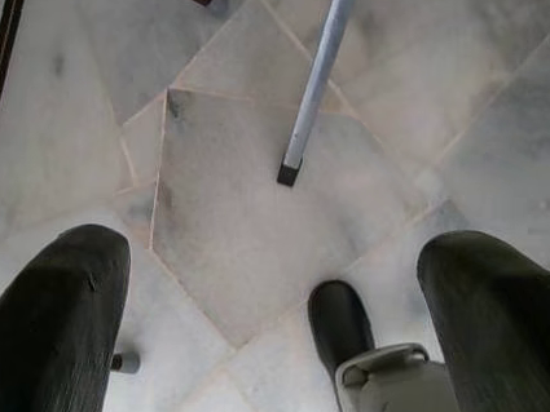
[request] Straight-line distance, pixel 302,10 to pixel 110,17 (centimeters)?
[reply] It's about 24.7 cm.
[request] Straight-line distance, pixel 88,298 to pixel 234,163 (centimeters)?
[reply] It's about 59.5 cm.
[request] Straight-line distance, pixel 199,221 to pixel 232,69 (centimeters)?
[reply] It's about 19.9 cm.
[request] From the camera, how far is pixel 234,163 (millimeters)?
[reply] 662 mm from the camera.
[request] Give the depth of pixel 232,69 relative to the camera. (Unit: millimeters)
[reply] Depth: 667 mm.
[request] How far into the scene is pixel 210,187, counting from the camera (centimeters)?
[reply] The camera is 66.1 cm from pixel 210,187.
